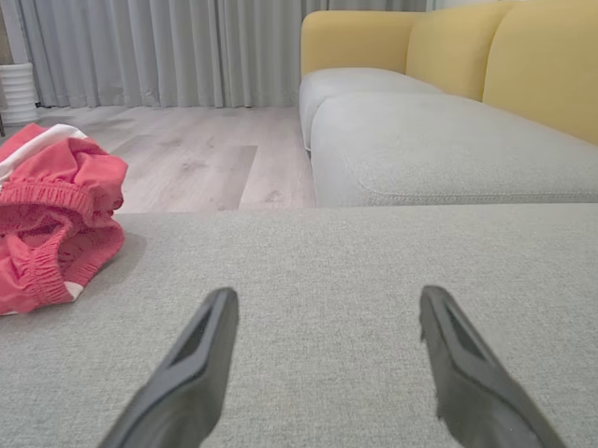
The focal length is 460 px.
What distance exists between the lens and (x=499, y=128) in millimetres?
979

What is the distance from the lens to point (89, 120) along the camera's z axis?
3.310 meters

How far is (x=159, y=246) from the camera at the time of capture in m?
0.407

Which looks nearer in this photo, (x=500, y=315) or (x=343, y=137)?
(x=500, y=315)

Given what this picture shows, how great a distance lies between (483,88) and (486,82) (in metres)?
0.036

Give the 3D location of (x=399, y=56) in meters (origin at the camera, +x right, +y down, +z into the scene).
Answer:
(0.608, -1.007, 2.809)

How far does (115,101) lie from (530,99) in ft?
11.108

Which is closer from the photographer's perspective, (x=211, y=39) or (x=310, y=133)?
(x=310, y=133)

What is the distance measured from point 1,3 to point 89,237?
3791 millimetres

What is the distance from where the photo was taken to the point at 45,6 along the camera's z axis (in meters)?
3.595

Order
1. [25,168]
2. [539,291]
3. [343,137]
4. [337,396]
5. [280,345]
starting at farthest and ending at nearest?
[343,137]
[25,168]
[539,291]
[280,345]
[337,396]

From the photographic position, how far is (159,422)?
0.070 meters

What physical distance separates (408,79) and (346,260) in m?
1.961

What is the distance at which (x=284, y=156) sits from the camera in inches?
89.93

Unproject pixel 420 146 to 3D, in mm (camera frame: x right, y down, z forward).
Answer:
(219, -139, 822)

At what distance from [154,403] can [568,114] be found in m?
1.283

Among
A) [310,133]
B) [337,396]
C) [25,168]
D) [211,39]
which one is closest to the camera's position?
[337,396]

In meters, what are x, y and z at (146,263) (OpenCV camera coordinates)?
(-0.121, 0.032, 0.372)

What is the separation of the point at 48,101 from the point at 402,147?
12.530ft

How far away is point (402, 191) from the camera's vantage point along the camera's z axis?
68.4 centimetres

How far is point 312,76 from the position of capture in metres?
2.625

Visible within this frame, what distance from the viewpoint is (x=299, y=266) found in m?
0.353

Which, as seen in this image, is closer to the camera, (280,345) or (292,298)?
(280,345)
